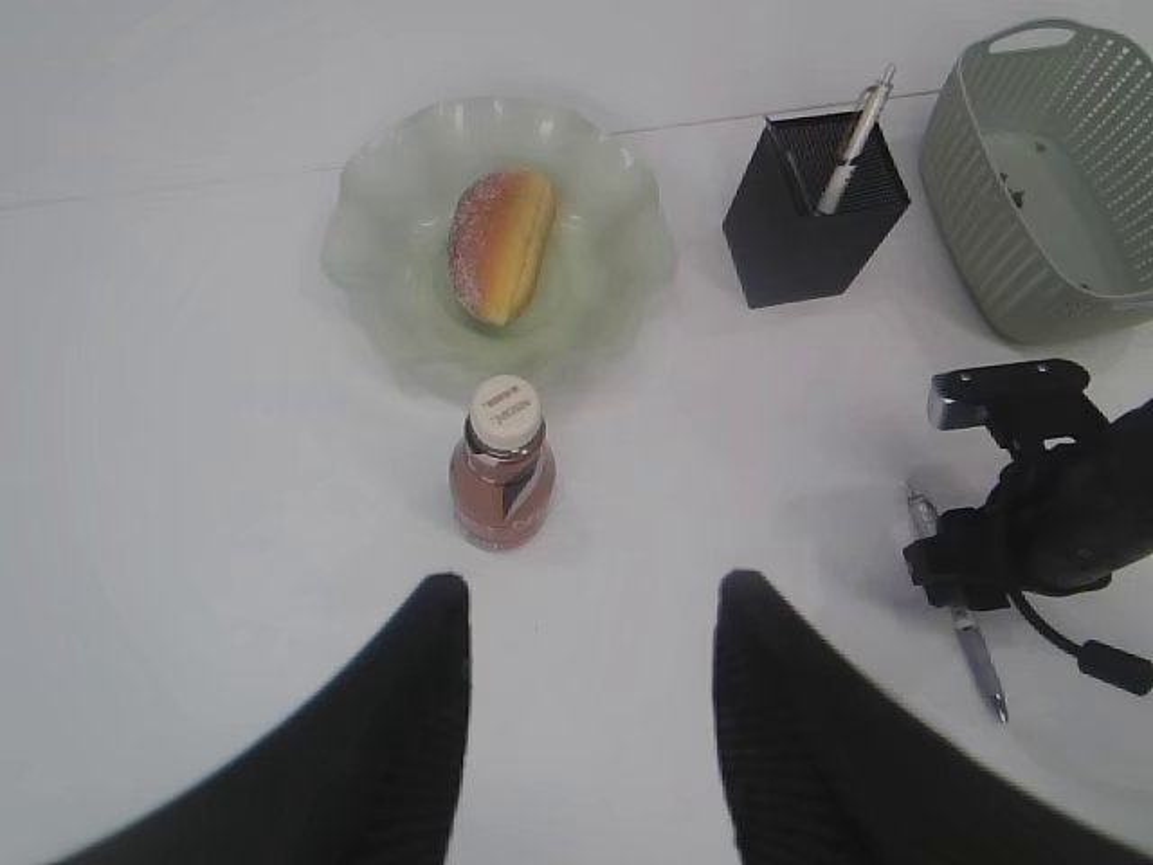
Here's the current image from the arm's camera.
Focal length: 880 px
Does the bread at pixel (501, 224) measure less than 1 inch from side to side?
No
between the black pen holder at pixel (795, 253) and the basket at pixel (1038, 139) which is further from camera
The basket
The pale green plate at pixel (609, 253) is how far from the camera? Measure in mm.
About 601 millimetres
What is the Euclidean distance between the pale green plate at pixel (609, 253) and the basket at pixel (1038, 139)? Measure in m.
About 0.362 metres
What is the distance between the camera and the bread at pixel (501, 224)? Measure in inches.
About 21.6 inches
